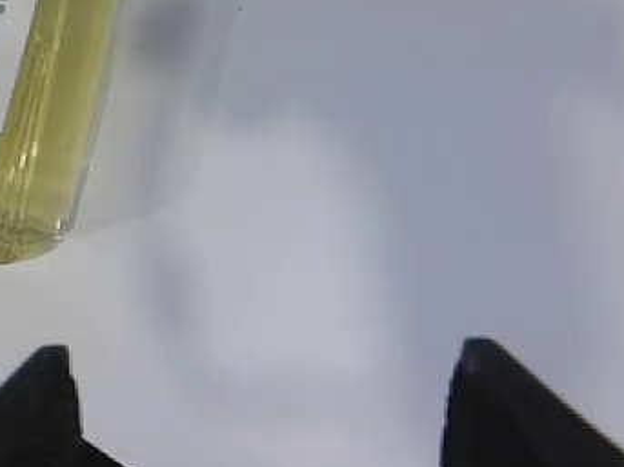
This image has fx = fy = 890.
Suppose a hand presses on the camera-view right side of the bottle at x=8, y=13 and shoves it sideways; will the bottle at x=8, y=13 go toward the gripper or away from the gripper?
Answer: away from the gripper
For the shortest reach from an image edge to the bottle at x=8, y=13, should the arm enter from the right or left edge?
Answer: left
